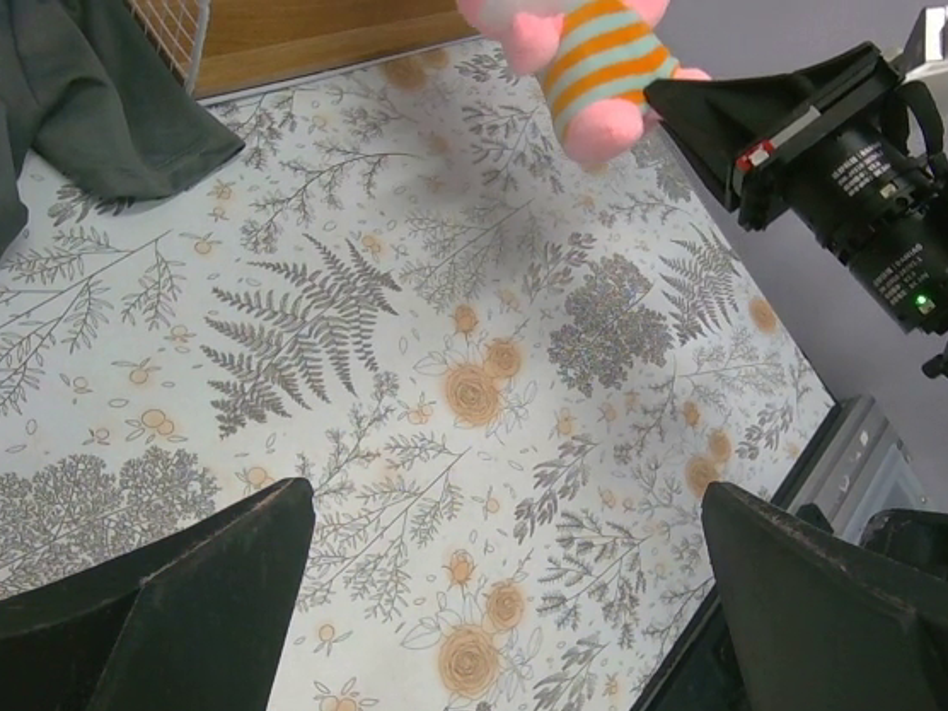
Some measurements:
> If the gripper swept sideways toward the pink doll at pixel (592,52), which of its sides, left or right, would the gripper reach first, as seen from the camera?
left
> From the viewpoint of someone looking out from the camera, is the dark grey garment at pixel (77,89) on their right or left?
left
